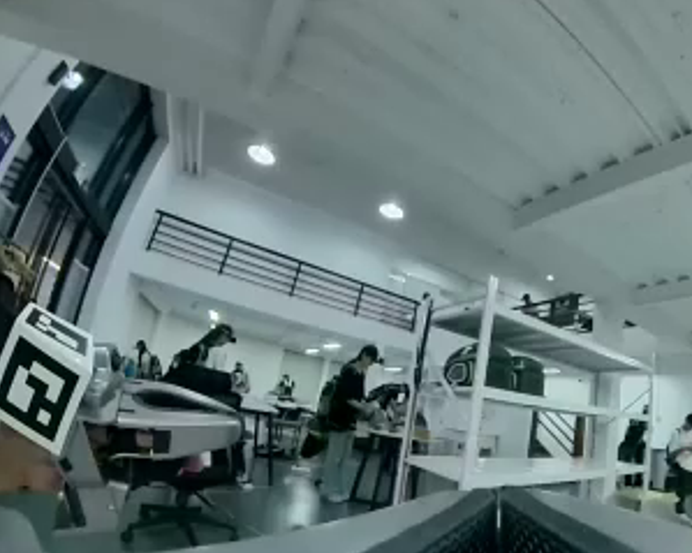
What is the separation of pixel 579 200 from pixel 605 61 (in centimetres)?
93.2

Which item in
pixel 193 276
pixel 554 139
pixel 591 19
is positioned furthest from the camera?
pixel 193 276

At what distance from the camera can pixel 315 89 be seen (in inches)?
84.67

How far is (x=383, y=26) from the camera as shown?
5.247 feet

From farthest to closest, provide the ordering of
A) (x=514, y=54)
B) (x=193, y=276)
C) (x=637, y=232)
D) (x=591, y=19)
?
(x=193, y=276) → (x=637, y=232) → (x=514, y=54) → (x=591, y=19)

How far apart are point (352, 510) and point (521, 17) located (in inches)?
152.73

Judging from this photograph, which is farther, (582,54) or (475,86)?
(475,86)

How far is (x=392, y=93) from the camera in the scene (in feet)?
6.496

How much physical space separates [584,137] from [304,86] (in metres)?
1.710

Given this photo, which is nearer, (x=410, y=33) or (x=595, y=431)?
(x=410, y=33)

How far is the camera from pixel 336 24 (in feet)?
5.506

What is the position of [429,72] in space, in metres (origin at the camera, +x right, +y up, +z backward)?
(0.363, 1.092, -1.750)

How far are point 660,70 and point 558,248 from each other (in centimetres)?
186.0

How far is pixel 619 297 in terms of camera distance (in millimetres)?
2845

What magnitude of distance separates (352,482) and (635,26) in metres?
4.302

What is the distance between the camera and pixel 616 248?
2484 millimetres

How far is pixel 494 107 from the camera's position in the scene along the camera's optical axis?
1779 mm

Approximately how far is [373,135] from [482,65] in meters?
0.905

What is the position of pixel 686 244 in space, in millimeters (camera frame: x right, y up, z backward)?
(2729, 375, -1985)

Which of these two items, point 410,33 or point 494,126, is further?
point 494,126

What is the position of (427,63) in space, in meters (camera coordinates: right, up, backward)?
(0.337, 1.112, -1.698)

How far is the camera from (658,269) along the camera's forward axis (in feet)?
8.073

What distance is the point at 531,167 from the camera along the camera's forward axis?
6.811 ft
